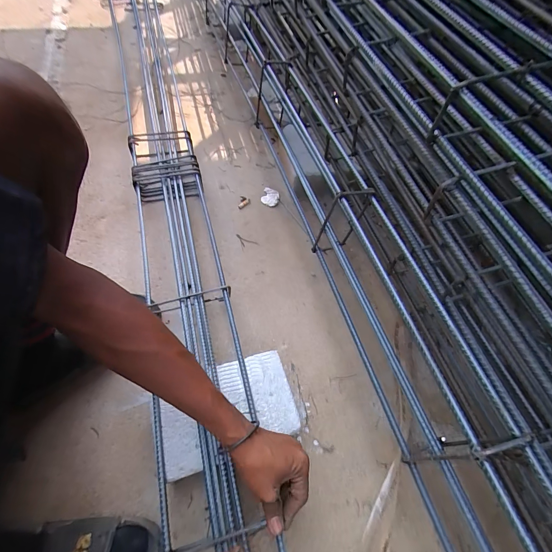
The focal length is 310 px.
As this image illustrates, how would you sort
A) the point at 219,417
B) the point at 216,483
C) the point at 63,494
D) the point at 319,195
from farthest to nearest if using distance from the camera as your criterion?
the point at 319,195 > the point at 63,494 > the point at 216,483 > the point at 219,417

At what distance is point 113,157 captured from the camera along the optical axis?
826 mm

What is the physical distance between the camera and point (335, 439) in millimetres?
509

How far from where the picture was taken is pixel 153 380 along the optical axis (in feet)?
1.090

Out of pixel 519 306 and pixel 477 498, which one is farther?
pixel 519 306

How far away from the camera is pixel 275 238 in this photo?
28.22 inches

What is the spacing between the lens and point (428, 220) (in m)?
0.375

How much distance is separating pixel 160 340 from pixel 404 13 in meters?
0.763

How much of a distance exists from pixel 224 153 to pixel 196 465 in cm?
75.2

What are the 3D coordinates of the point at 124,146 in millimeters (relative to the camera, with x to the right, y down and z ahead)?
(-411, -352, 842)

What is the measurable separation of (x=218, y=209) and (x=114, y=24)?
1.240 metres

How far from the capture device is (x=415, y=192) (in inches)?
15.70

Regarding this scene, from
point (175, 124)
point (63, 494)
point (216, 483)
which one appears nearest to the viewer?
point (216, 483)

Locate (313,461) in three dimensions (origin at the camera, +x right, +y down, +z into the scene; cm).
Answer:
(5.9, 29.3, 49.2)

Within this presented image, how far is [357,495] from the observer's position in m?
0.472

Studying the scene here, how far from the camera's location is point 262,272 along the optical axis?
66.4cm

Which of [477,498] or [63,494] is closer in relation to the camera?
[63,494]

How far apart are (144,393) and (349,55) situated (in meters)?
0.635

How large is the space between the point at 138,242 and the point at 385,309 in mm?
549

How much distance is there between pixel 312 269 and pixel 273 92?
20.04 inches

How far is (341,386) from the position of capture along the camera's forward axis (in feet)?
1.830

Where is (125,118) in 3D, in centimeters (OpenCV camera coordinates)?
(-43.9, -46.0, 90.4)

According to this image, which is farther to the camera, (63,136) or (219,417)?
(219,417)
